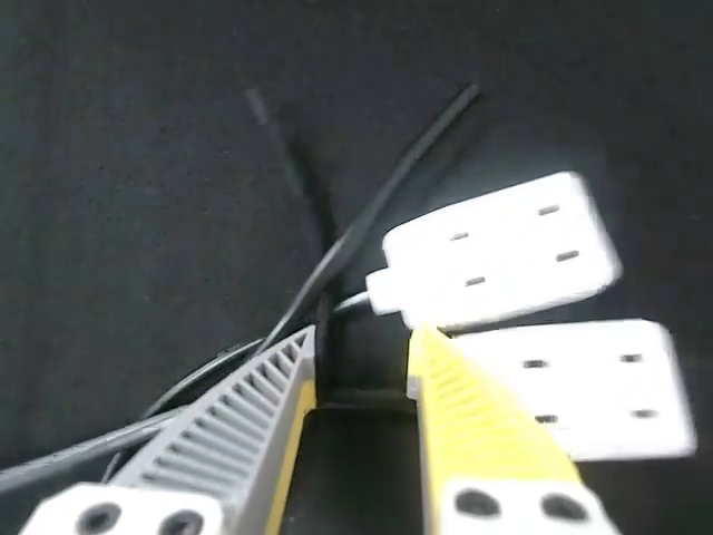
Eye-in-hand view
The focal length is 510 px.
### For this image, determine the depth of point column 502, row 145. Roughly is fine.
16 cm.

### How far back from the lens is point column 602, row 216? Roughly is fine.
15 cm.

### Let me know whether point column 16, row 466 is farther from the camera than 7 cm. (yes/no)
Yes.

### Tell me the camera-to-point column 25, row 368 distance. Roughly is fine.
15 cm.

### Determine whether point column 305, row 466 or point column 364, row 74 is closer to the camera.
Point column 305, row 466.

